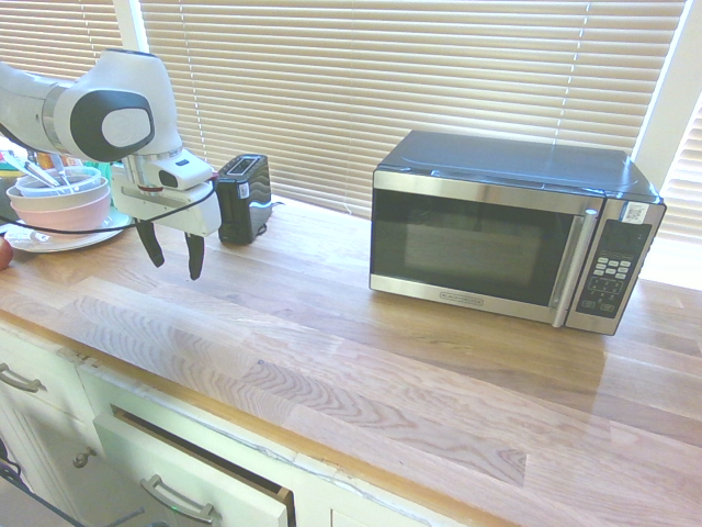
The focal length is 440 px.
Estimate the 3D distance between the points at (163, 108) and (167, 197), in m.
0.131
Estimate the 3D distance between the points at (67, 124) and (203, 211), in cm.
19.5
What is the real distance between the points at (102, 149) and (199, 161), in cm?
14.8
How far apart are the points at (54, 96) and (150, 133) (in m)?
0.108
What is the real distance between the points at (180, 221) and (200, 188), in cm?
6.7
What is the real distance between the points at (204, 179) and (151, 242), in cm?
18.3
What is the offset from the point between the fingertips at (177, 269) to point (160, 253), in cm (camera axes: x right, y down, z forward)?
-3.2, -2.9, 0.9
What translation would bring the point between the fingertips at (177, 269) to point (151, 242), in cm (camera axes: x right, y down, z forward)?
-3.7, -4.7, -1.5
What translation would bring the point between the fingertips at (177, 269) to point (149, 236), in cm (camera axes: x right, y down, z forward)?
-3.7, -5.6, -2.2
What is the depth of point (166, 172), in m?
0.612
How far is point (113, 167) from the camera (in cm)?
70.3
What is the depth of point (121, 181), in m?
0.687
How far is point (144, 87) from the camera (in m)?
0.566
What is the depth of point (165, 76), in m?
0.590
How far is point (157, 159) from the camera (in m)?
0.617
